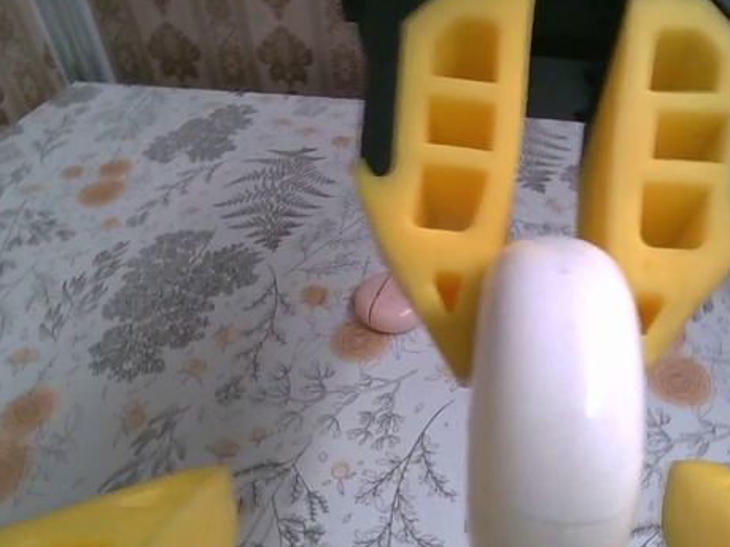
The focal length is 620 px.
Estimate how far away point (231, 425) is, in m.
0.360
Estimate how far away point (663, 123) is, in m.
0.099
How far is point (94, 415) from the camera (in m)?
0.365
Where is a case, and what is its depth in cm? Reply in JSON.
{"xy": [559, 418], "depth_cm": 6.8}
